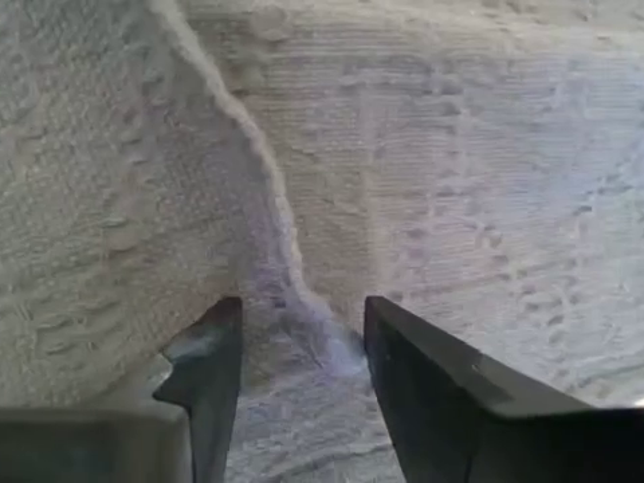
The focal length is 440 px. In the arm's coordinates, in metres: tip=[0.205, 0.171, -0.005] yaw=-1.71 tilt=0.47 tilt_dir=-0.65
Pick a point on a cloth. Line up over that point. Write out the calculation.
Cloth: at (122, 160)
Where the gripper would land: (306, 315)
Gap right in the picture ≈ -0.047 m
Gap up in the picture ≈ 0.038 m
Picture right, in the arm's axes = (cos(yaw), sin(yaw)) = (cos(-1.71), sin(-1.71)) = (-0.139, -0.990)
Picture up, in the arm's axes = (-sin(yaw), cos(yaw)) = (0.990, -0.139)
Move = gap right * picture right + gap up * picture up = -0.047 * (-0.139, -0.990) + 0.038 * (0.990, -0.139) = (0.044, 0.041) m
Target = tip + move = (0.205, 0.171) + (0.044, 0.041) = (0.249, 0.212) m
Distance to move = sqrt(0.044^2 + 0.041^2) = 0.060 m
Lined up already (within 0.02 m)? 0.060 >= 0.02, so no
